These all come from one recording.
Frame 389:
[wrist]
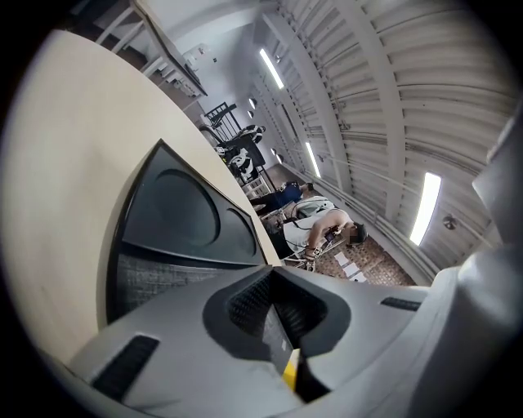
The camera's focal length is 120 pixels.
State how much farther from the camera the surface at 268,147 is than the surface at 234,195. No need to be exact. roughly 4.0 m
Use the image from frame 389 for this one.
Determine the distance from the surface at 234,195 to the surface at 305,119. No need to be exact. roughly 4.1 m
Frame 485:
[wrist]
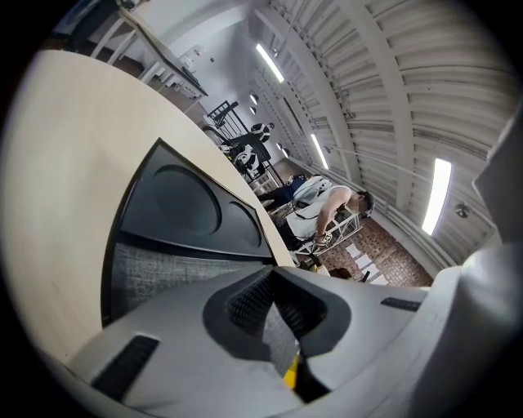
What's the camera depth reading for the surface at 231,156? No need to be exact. roughly 1.1 m
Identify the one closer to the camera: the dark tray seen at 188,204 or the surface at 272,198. the dark tray seen at 188,204
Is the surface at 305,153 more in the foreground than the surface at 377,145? no
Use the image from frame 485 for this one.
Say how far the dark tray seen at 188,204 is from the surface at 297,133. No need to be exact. roughly 4.9 m
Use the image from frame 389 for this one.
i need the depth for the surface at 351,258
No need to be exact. roughly 2.3 m
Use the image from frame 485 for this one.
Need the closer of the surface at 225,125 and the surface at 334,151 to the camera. the surface at 334,151
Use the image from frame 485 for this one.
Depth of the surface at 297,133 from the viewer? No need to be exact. roughly 4.1 m
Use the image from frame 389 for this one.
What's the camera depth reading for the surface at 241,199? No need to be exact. roughly 0.5 m
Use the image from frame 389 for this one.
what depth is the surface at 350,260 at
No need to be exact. roughly 2.3 m
